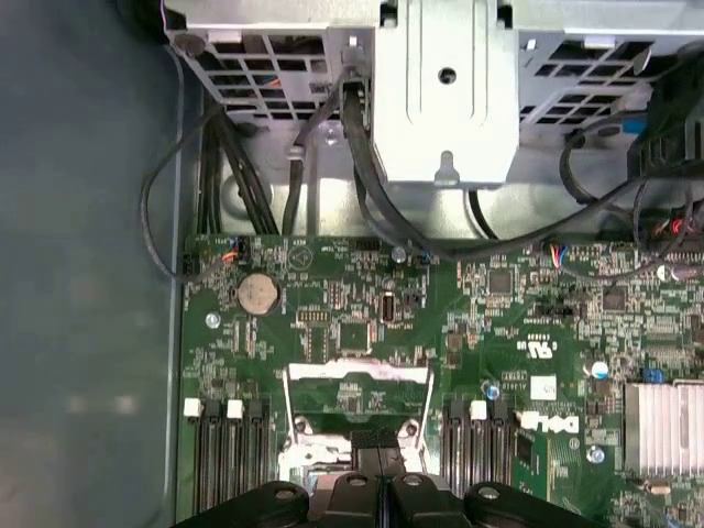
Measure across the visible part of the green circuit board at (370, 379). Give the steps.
Physical size ≈ 22.5 cm
Opposite edges: (181, 376), (625, 385)
Size in pixels = sqrt((625 - 181)^2 + (385 - 376)^2) = 444 px
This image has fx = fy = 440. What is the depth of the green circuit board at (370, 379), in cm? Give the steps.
Distance = focal length * physical size / size in pixels = 440 * 22.5 / 444 = 22.3 cm
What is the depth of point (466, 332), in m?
0.221
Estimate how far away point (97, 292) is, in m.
0.153
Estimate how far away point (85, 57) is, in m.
0.142
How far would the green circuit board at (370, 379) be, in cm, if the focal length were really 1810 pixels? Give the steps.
Distance = focal length * physical size / size in pixels = 1810 * 22.5 / 444 = 91.7 cm
